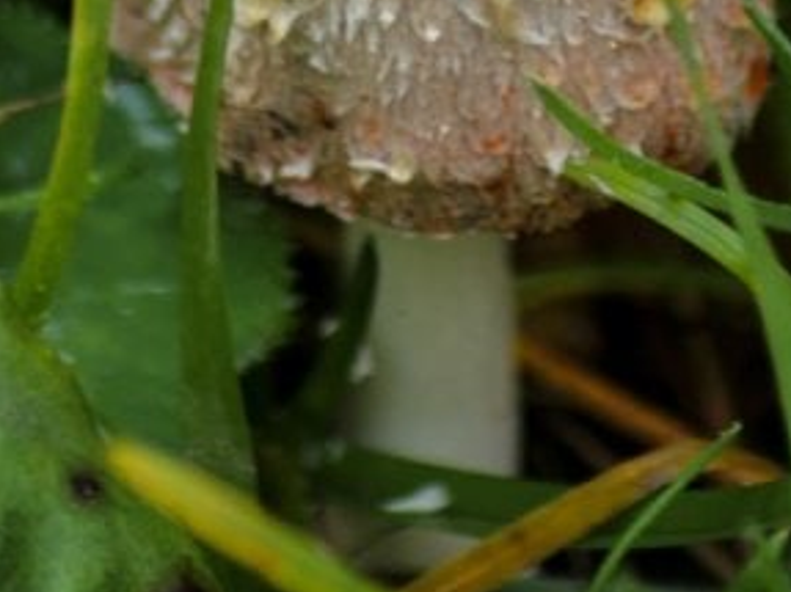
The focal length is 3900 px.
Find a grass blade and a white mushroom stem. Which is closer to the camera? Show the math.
Grass blade: at (202, 191), depth ≈ 25.9 cm
White mushroom stem: at (439, 351), depth ≈ 30.3 cm
Compare the depths: 25.9 < 30.3
Answer: grass blade
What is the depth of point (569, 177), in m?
0.268
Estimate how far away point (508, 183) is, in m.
0.268
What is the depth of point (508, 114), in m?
0.264
